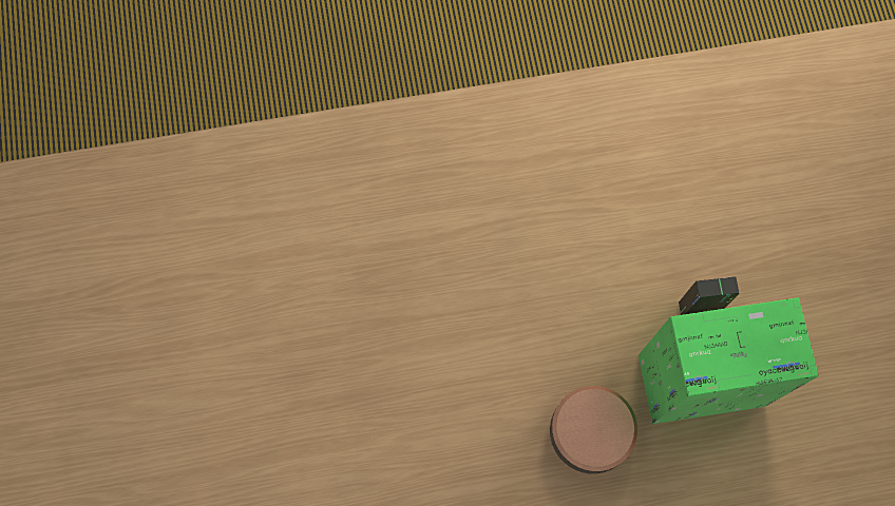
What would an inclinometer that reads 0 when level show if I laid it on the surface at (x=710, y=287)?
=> 0°
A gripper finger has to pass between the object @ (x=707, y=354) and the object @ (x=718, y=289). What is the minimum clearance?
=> 30 millimeters
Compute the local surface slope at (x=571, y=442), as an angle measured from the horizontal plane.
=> 0°
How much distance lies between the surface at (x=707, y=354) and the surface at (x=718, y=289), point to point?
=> 125 millimeters
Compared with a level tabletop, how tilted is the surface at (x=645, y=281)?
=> 0°
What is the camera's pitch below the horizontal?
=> 73°
